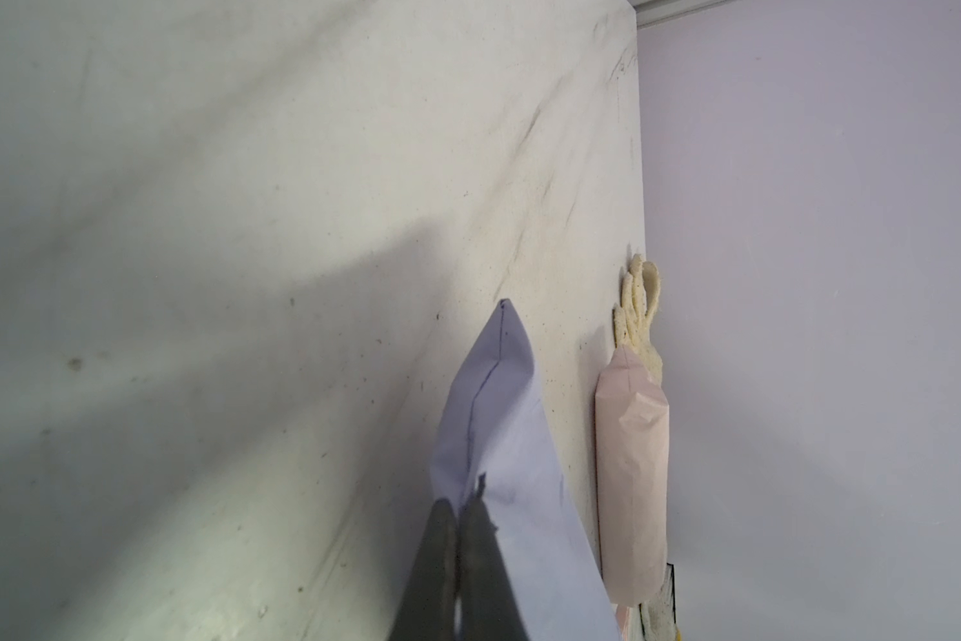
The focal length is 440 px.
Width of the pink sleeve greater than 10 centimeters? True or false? False
